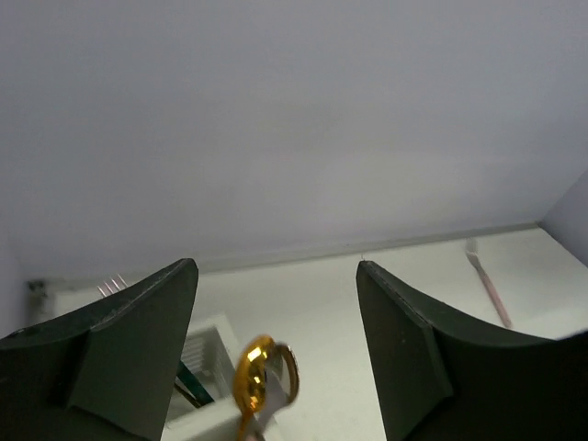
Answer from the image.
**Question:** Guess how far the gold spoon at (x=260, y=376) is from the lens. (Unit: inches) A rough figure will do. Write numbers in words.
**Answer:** Thirteen inches.

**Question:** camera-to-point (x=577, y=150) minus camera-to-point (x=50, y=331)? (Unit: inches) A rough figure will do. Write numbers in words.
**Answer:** Twenty-eight inches.

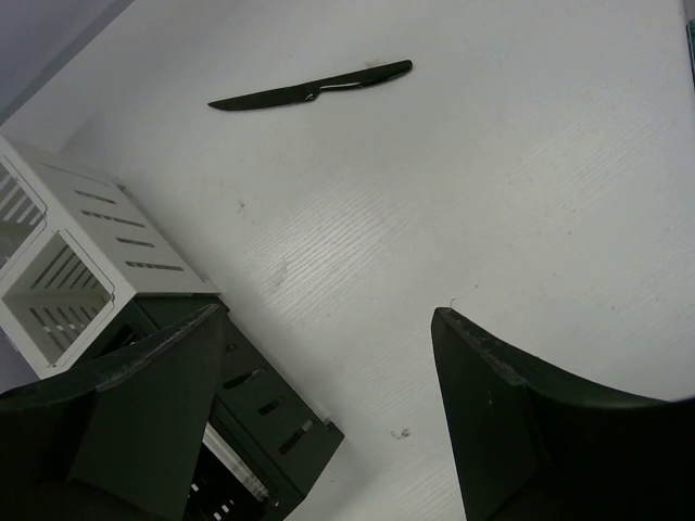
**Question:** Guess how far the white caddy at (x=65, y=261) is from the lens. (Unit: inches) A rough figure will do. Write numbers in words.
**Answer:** Fourteen inches.

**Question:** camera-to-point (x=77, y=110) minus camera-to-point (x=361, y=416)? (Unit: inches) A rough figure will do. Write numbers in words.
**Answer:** Four inches.

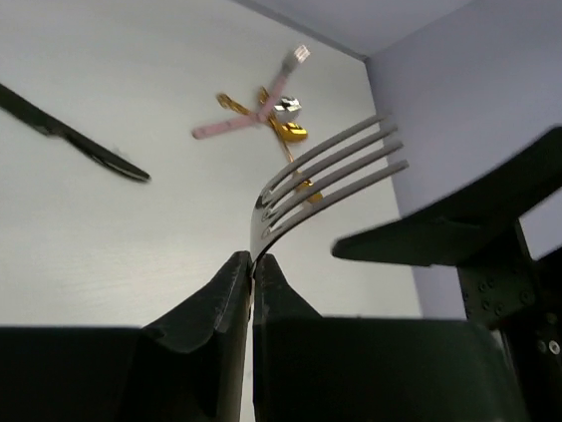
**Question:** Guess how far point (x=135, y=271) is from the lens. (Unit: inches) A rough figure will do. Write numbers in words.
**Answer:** Fifteen inches.

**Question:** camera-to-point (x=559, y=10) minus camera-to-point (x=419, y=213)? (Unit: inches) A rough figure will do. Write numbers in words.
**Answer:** Twenty inches.

